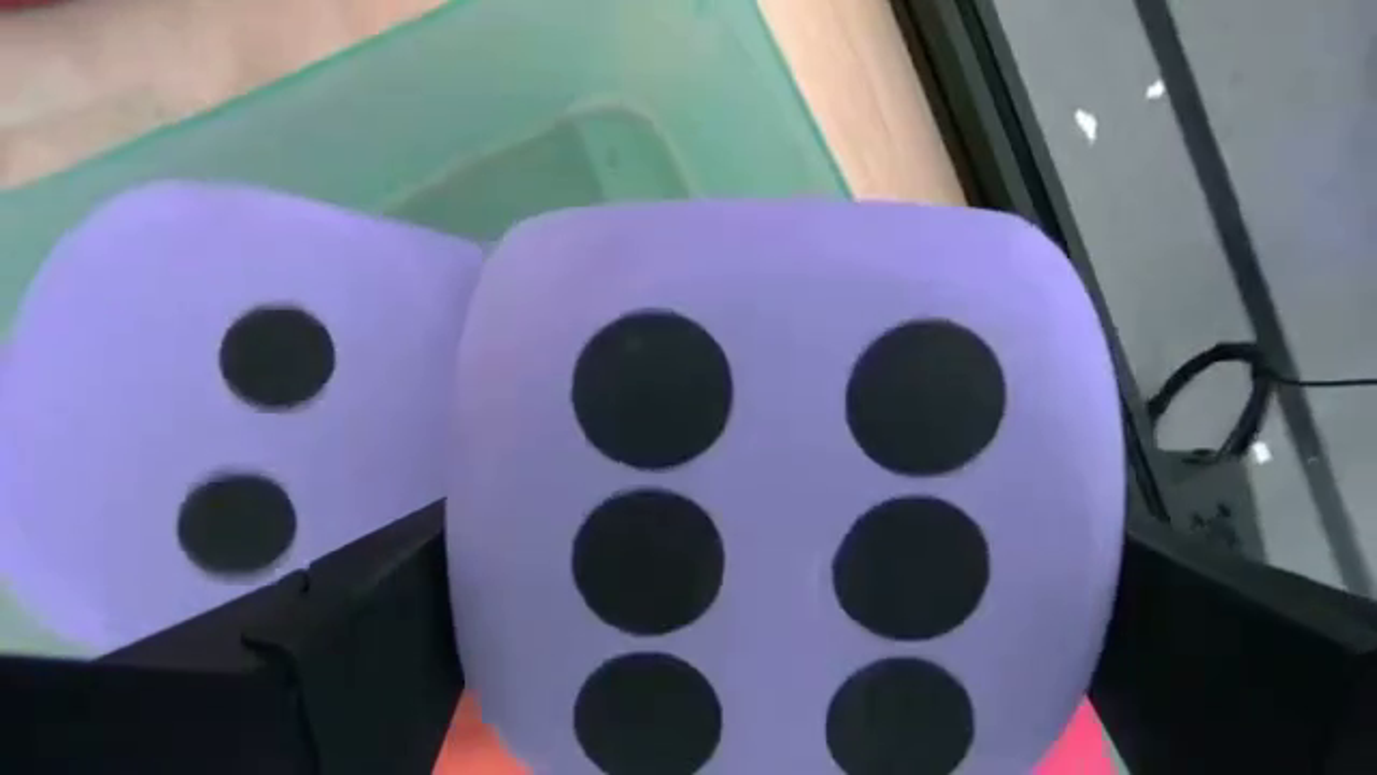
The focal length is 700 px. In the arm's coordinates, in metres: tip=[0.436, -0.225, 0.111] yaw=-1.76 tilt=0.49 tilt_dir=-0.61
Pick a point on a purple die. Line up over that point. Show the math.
Purple die: at (786, 506)
Where the gripper would land: (761, 509)
Gap right in the picture ≈ -0.009 m (as if seen from straight overhead; perspective puts the point's pixel right of the landing spot)
Gap up in the picture ≈ 0.003 m
Picture right, in the arm's axes = (cos(yaw), sin(yaw)) = (cos(-1.76), sin(-1.76)) = (-0.188, -0.982)
Picture up, in the arm's axes = (-sin(yaw), cos(yaw)) = (0.982, -0.188)
Move = gap right * picture right + gap up * picture up = -0.009 * (-0.188, -0.982) + 0.003 * (0.982, -0.188) = (0.005, 0.008) m
Target = tip + move = (0.436, -0.225) + (0.005, 0.008) = (0.441, -0.217) m
Length of the move = sqrt(0.005^2 + 0.008^2) = 0.009 m
Already lined up (within 0.02 m)? 0.009 < 0.02, so yes
